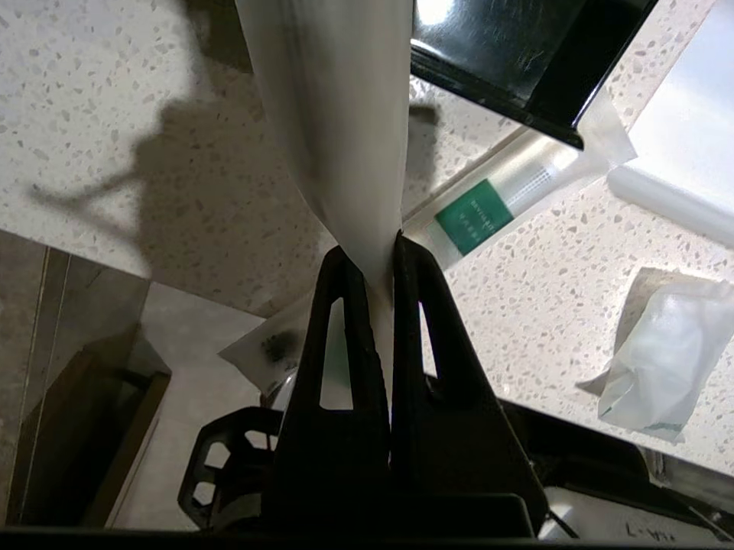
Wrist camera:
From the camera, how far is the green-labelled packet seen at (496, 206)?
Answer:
225mm or so.
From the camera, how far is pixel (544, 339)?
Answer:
276mm or so.
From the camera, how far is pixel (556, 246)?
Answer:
250mm or so.
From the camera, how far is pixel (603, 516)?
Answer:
453mm or so.
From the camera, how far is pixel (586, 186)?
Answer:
237mm or so.
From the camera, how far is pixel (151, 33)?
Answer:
197mm or so.
